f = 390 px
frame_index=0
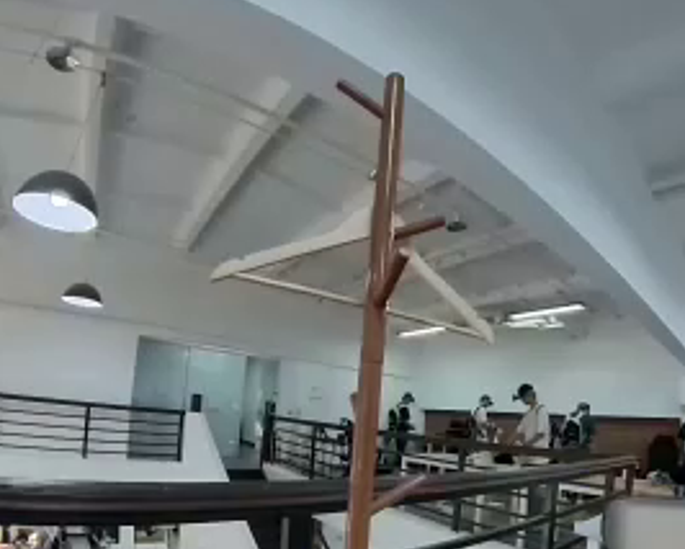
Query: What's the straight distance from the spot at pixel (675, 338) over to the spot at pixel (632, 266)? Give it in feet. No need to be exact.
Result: 6 feet.
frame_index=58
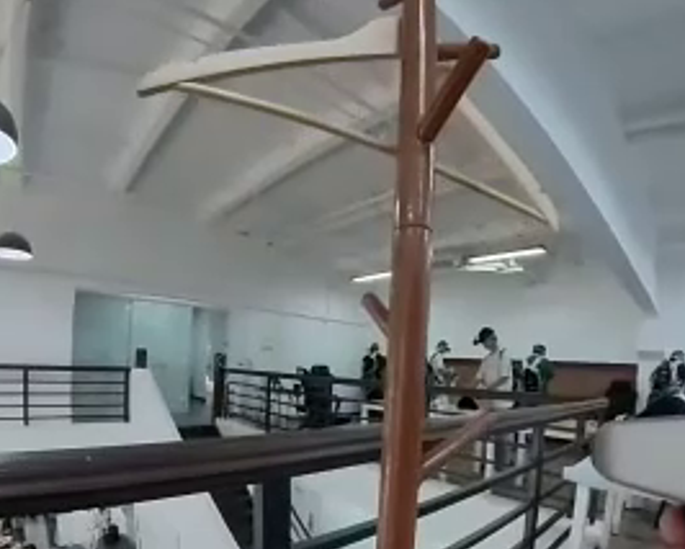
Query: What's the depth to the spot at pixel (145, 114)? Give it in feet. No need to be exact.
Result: 13 feet.
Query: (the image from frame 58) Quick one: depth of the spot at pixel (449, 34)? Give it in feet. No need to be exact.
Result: 4 feet.
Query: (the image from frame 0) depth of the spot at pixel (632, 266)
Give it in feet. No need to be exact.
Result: 8 feet.
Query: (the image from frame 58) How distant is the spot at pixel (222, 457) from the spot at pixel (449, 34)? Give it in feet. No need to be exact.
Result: 4 feet.
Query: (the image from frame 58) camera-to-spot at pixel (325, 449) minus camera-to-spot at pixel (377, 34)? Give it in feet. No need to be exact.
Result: 1 foot.
